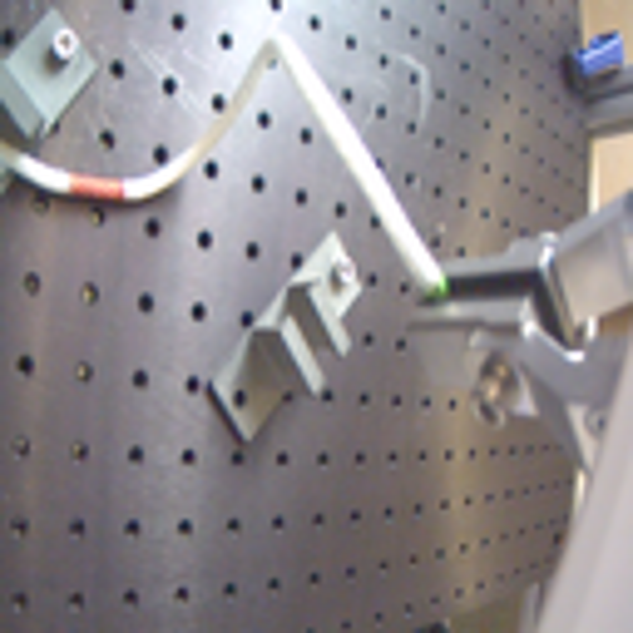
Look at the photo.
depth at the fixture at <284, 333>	22.4 centimetres
